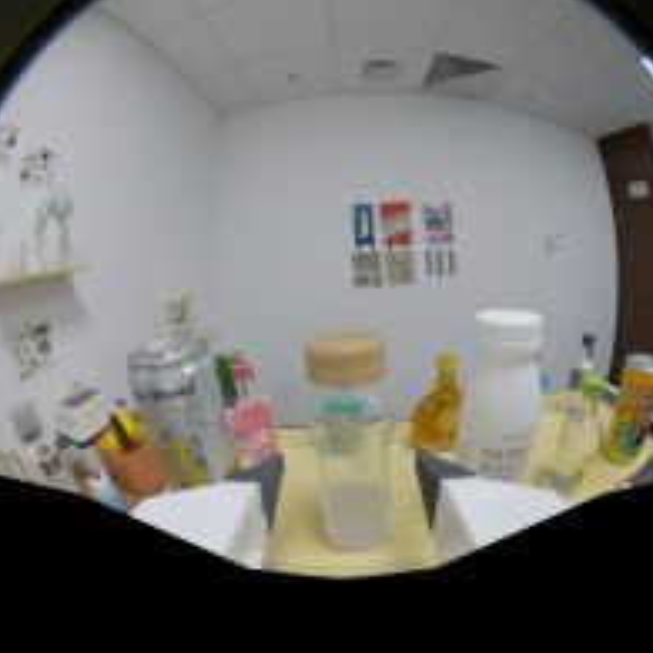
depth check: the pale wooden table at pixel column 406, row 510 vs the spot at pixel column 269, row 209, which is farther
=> The spot at pixel column 269, row 209 is further.
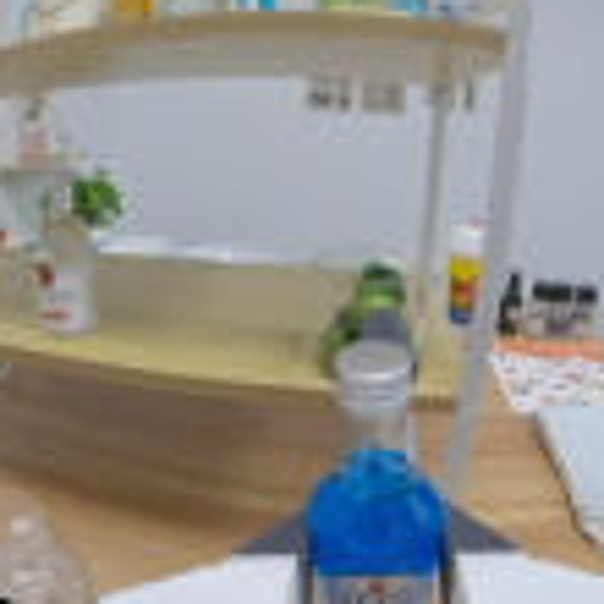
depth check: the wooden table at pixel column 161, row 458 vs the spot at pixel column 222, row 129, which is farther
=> The spot at pixel column 222, row 129 is further.
